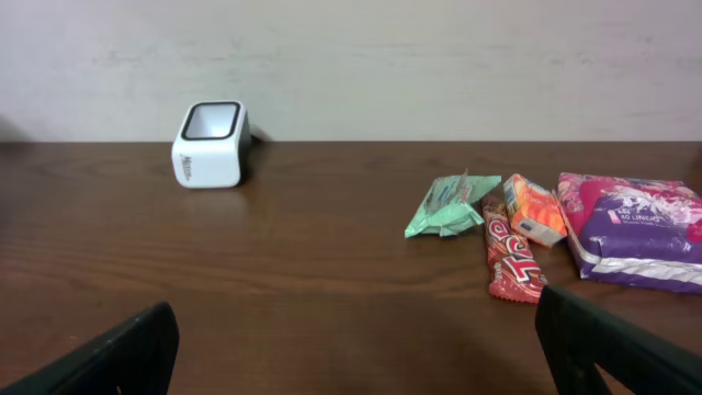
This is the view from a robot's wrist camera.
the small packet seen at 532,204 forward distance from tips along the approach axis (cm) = 25.8
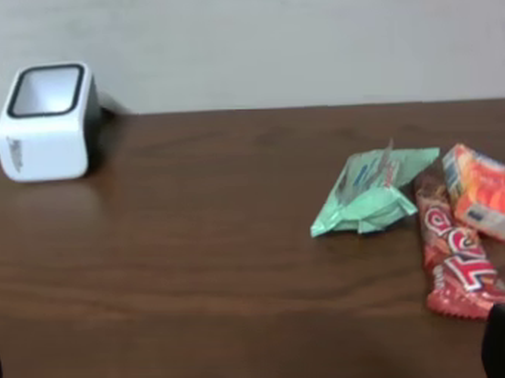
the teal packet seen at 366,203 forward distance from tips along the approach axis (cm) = 25.6
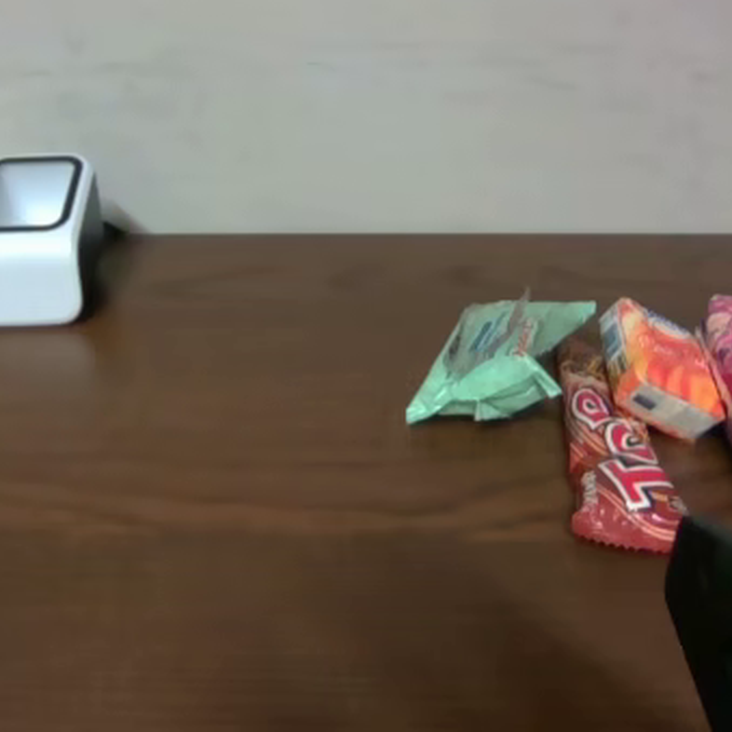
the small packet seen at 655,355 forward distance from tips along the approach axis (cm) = 26.2
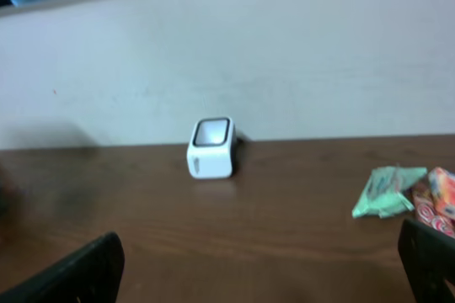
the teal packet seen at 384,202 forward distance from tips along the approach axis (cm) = 24.7
